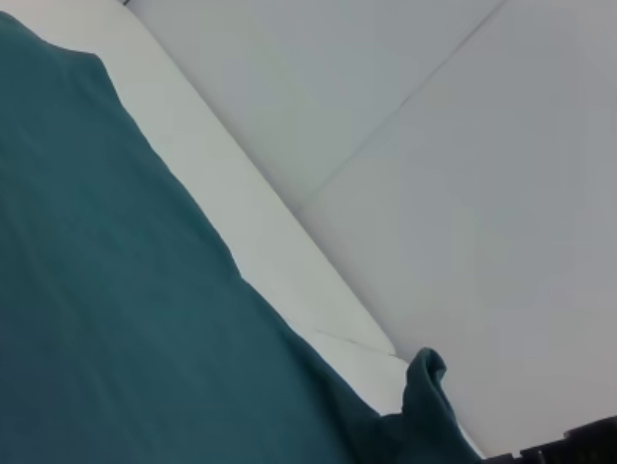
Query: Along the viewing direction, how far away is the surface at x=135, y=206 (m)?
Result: Somewhere near 0.628 meters.
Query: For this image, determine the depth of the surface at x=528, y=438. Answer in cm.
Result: 85.1 centimeters or so.
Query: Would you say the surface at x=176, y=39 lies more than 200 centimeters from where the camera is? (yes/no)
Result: No
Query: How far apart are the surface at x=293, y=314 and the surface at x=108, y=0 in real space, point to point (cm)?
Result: About 53.9 centimeters apart.
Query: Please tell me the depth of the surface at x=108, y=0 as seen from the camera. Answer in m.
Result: Around 1.095 meters.
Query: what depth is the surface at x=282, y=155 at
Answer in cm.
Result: About 103.0 centimeters from the camera.
